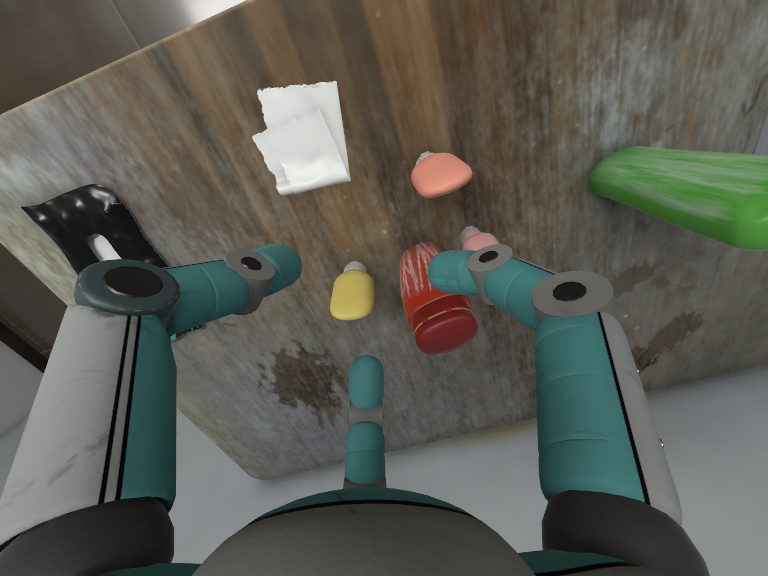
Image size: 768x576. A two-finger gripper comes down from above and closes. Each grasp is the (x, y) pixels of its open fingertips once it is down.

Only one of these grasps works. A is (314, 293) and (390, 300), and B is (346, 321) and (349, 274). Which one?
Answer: B

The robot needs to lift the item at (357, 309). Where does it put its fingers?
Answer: [[326, 299], [378, 298]]

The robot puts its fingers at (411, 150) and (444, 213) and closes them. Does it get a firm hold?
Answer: Yes

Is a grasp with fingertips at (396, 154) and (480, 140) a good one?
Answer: No

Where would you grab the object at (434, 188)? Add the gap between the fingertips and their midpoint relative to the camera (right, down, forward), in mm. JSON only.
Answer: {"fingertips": [[409, 190], [474, 166]], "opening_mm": 62, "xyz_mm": [53, -102, 272]}

